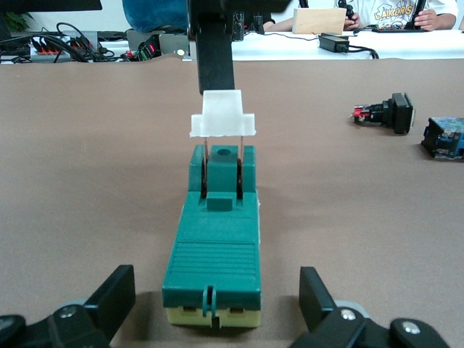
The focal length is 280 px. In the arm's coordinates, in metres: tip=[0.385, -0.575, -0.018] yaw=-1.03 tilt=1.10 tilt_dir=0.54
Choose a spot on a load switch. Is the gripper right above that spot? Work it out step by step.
Load switch: pixel (217, 250)
Spot straight below the gripper: (216, 283)
Gap right in the image ≈ 0.003 m
Gap up in the image ≈ -0.009 m, after correcting for the viewing angle (in raw pixels, the point is above the landing spot)
Image right, in the arm's axes = (cos(yaw), sin(yaw)) = (cos(-1.03), sin(-1.03)) = (0.515, -0.857)
Image up, in the arm's axes = (-sin(yaw), cos(yaw)) = (0.857, 0.515)
Move = gap right × image right + gap up × image up = 0.003 × (0.515, -0.857) + (-0.009) × (0.857, 0.515) = (-0.006, -0.007) m
New position = tip + move = (0.385, -0.575) + (-0.006, -0.007) = (0.379, -0.582) m
Distance to move = √((-0.006)² + (-0.007)²) = 0.009 m
Lined up (within 0.02 m)? 0.009 < 0.02, so yes
